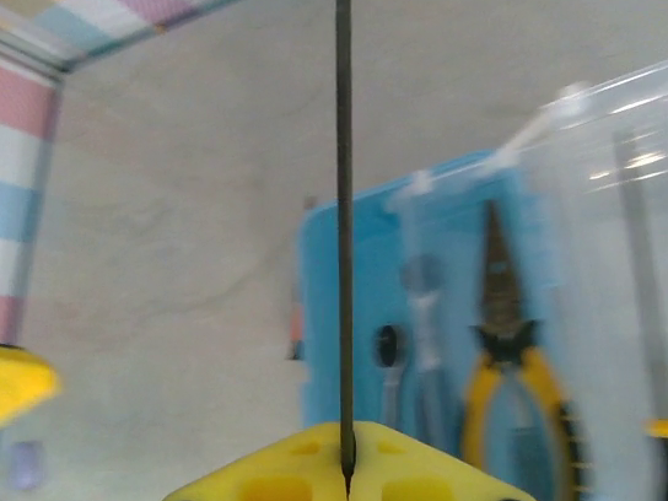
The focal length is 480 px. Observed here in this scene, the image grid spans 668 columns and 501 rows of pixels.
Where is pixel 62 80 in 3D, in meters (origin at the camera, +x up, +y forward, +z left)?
(0.269, 0.773, 0.431)

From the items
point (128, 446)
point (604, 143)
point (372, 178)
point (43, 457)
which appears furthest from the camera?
point (43, 457)

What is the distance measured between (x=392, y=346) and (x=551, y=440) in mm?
142

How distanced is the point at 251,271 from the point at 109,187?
29.2 cm

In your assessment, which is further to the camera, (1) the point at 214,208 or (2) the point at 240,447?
(1) the point at 214,208

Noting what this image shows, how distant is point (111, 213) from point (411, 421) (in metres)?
0.471

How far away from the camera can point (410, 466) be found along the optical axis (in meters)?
0.071

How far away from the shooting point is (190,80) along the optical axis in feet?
1.883

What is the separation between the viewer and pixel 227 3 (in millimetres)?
574

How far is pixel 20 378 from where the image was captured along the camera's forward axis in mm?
289

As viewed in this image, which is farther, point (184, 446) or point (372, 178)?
point (184, 446)

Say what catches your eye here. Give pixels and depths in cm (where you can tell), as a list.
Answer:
- tool kit case (321, 328): 33.3 cm
- thin dark shaft (344, 217)
- small ratchet wrench (389, 354): 34.3 cm
- clear lid (639, 133)

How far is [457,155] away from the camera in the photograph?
36.2 cm

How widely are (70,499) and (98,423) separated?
0.100 meters

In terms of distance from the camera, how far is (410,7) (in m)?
0.413

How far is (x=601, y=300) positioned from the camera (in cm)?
29.0

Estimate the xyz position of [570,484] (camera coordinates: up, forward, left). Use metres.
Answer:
(-0.102, 0.204, -0.103)

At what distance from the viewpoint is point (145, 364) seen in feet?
1.715
